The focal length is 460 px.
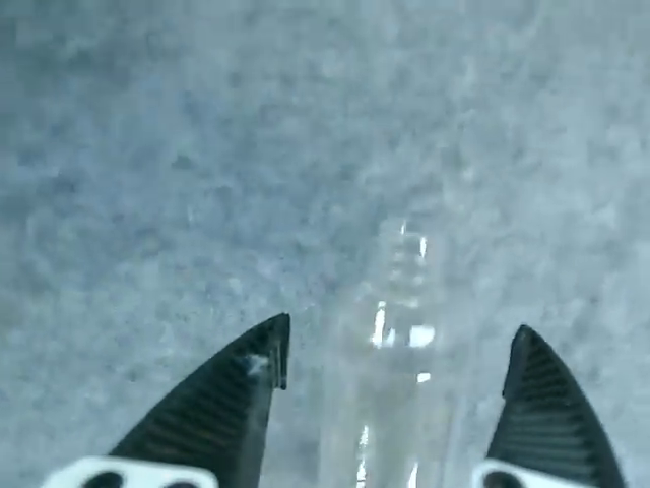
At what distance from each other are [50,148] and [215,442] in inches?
3.92

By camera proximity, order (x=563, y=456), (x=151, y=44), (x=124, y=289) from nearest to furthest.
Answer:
(x=563, y=456) → (x=151, y=44) → (x=124, y=289)

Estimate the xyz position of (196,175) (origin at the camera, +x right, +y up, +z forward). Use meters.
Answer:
(-0.041, 0.020, 0.135)

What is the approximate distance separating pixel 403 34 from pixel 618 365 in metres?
0.131

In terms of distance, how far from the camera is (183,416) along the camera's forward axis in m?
0.086

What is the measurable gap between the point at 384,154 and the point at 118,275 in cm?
9.0

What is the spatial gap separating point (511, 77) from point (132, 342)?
0.142 metres

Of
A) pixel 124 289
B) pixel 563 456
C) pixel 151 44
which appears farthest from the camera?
pixel 124 289

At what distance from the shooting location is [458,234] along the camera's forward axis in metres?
0.142

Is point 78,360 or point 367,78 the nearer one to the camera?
point 367,78

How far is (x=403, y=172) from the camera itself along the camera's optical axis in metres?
0.136

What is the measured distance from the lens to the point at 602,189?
0.139 metres

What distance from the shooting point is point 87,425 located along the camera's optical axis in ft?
0.529

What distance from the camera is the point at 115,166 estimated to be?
0.133 meters

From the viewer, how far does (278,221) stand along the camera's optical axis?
0.139 meters

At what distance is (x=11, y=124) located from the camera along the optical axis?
0.129 m

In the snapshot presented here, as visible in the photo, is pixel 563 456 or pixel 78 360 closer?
pixel 563 456

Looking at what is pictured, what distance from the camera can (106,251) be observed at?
5.55 inches

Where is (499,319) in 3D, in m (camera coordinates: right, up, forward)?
(0.053, -0.025, 0.152)

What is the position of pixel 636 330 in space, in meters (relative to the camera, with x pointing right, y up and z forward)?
(0.100, -0.029, 0.154)

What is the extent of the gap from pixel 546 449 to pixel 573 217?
0.085 m

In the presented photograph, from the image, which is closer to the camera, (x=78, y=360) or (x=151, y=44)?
(x=151, y=44)

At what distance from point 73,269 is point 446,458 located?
0.144m
